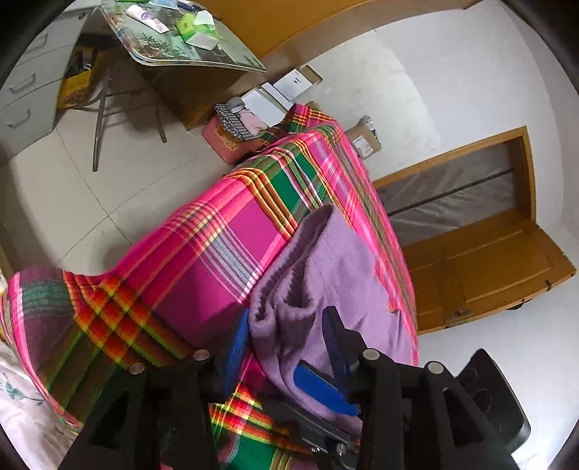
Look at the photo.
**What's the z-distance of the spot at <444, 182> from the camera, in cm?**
146.1 centimeters

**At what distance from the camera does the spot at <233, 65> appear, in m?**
0.461 meters

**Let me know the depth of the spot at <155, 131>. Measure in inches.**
32.7 inches

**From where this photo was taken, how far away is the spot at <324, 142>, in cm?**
35.8 centimeters

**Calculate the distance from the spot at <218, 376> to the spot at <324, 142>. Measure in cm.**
38.9 centimeters

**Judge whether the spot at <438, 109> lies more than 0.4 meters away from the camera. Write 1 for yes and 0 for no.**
1

